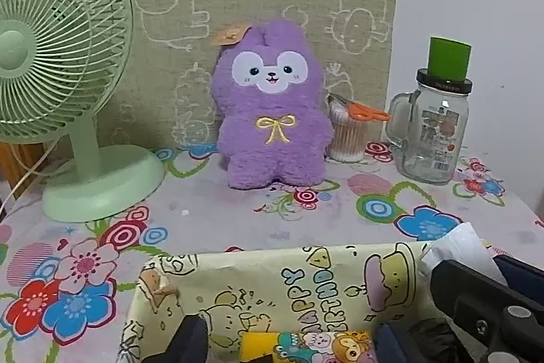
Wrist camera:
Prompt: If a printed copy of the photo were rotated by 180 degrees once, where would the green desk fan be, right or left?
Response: right

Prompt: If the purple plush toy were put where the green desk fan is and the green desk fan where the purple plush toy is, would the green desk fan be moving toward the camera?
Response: no

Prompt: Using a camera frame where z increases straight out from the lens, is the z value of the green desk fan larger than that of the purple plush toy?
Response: no

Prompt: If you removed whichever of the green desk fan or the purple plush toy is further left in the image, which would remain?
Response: the purple plush toy

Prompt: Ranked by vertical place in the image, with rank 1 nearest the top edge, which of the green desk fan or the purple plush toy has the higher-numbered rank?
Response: the purple plush toy

